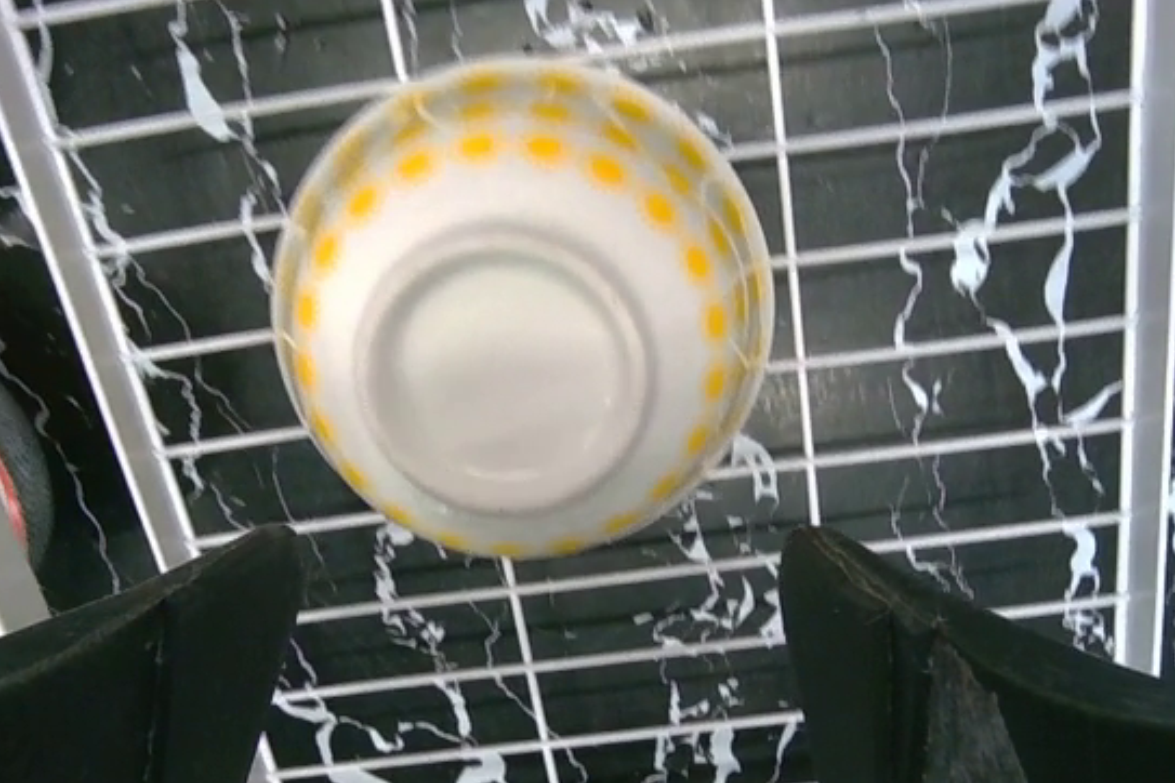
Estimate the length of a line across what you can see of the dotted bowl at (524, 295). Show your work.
Actual span ≈ 10.7 cm
Opposite edges: (522, 61), (522, 556)
Span in the image = 556 − 61 = 495 px
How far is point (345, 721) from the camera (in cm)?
30.3
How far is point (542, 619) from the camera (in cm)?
28.9
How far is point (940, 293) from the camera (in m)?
0.253
